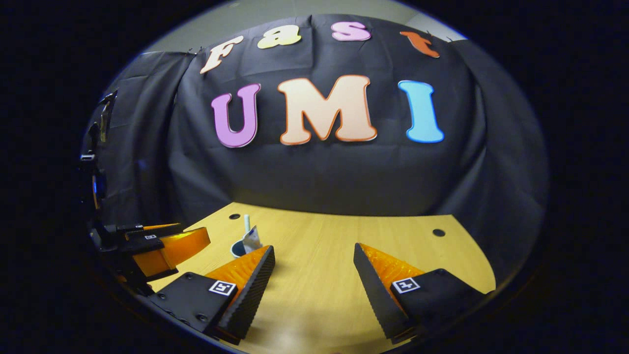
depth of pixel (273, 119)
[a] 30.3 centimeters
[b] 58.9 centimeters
[b]

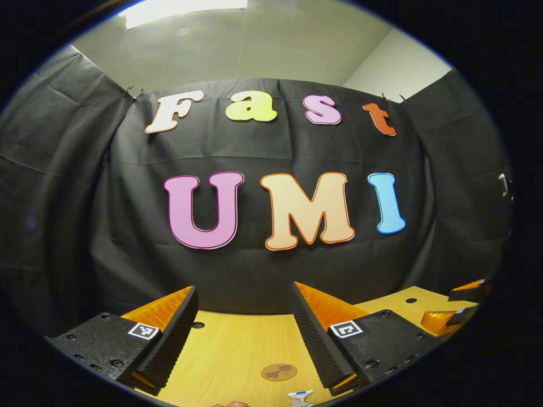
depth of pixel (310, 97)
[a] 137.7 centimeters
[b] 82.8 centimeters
[b]

